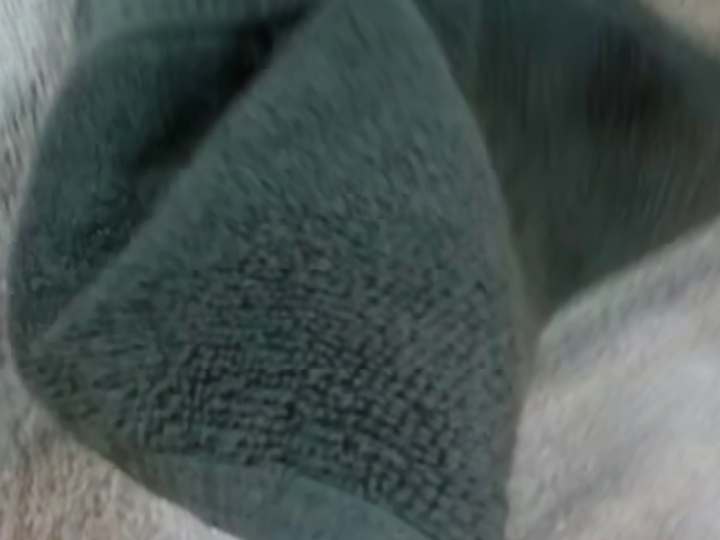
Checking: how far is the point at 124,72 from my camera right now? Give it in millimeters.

About 175 millimeters.

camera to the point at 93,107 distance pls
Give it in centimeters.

About 17.6 centimeters.

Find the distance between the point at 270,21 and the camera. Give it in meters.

About 0.180 meters.

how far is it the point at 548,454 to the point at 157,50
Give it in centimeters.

About 17.6 centimeters.

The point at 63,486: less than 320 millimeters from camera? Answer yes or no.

Yes.

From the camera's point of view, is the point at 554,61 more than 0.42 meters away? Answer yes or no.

No.

